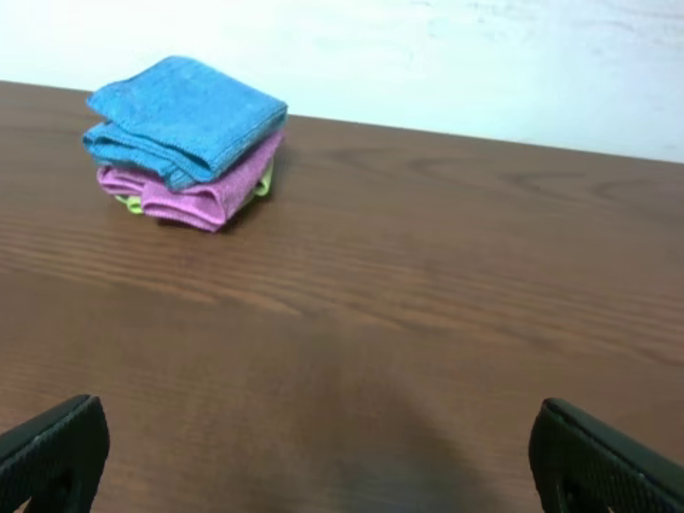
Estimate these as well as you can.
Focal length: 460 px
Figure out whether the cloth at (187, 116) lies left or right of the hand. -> Left.
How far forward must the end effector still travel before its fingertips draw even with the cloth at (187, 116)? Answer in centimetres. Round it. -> Roughly 32 centimetres.
